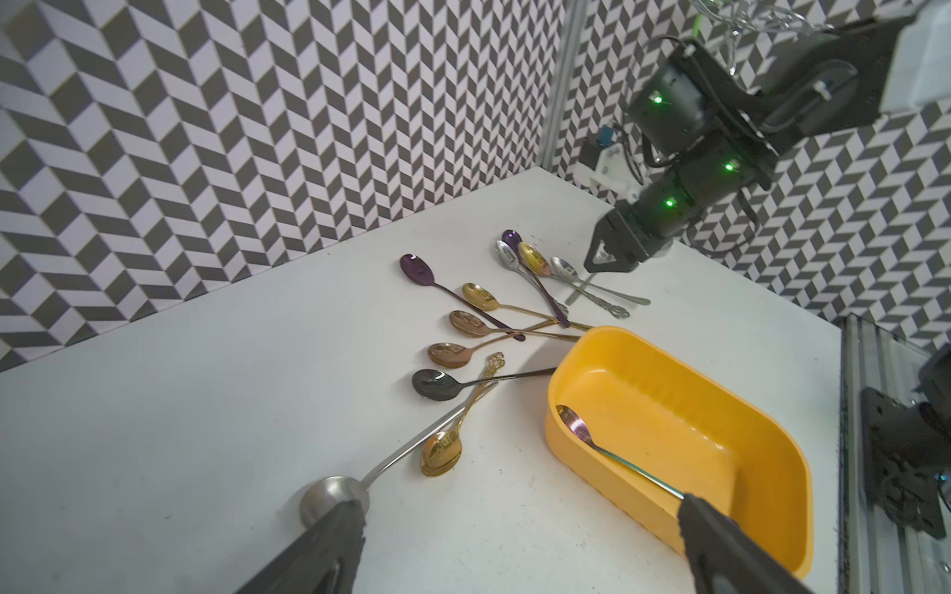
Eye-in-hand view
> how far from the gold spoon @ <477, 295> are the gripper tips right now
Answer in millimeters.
375 mm away.
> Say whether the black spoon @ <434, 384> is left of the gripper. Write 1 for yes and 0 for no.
1
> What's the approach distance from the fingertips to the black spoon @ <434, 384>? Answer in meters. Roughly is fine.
Roughly 0.22 m.
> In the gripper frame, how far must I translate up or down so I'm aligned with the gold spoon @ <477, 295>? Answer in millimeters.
Go 97 mm down.
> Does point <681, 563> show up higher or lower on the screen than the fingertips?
In the 2D image, point <681, 563> appears lower than the fingertips.
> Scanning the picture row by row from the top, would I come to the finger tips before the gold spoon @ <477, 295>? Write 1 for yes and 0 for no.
0.
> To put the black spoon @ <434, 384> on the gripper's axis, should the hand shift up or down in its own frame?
Move the gripper down.
